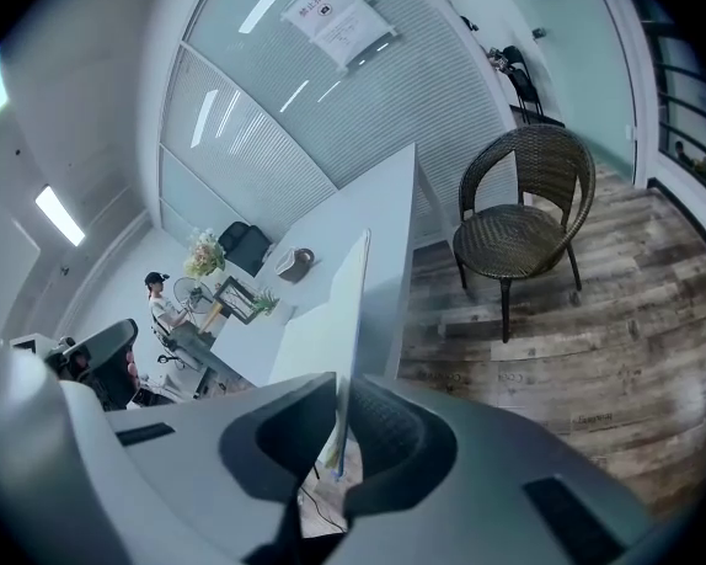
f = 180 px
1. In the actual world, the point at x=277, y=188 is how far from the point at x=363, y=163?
Going straight from the point at x=277, y=188 to the point at x=363, y=163 covers 72.8 cm.
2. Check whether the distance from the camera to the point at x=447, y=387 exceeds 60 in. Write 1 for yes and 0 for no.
0
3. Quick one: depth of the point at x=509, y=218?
The camera is separated from the point at x=509, y=218 by 59.3 cm.
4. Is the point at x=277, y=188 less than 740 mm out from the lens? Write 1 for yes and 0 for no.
0
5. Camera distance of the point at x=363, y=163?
The z-distance from the camera to the point at x=363, y=163 is 104.0 cm.
